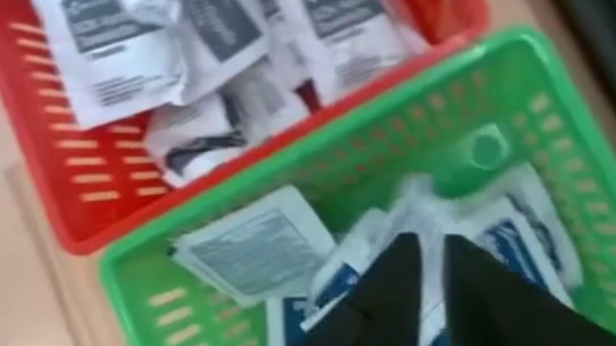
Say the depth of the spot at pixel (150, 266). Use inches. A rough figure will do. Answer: 7 inches.
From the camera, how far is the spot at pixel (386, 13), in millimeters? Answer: 189 millimeters.
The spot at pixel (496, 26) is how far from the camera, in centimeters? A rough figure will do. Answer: 19 centimeters.
